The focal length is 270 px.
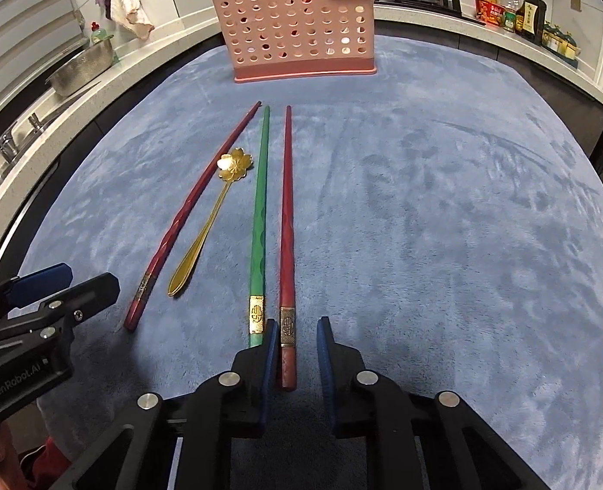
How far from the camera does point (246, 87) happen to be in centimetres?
29.1

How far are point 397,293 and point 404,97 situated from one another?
0.710 feet

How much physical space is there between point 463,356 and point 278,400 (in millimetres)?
92

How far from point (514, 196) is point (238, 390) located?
0.695 feet

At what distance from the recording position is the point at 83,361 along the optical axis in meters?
0.127

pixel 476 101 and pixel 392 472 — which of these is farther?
pixel 476 101

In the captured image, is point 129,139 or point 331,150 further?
point 129,139

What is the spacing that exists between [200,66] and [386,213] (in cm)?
46.7

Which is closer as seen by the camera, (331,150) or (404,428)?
(404,428)

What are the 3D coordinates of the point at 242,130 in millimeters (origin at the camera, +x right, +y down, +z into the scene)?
(-54, -107, 229)

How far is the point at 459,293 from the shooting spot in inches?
4.84

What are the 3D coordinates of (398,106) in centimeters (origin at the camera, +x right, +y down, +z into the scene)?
(9.4, -13.7, 22.6)

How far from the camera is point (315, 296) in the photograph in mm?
135

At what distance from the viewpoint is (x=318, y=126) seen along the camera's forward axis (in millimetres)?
216

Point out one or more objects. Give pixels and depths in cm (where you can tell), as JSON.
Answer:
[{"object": "blue plush mat", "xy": [449, 196], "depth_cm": 15.8}, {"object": "dark red chopstick", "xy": [182, 216], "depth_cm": 17.6}, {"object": "green chopstick", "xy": [259, 213], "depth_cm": 16.6}, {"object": "gold flower-bowl spoon", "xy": [204, 235], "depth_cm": 16.7}, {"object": "pink perforated utensil holder", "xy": [297, 27]}]

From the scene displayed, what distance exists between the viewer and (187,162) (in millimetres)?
216

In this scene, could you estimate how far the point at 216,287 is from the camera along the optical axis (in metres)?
0.145

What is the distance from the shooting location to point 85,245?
0.606 ft
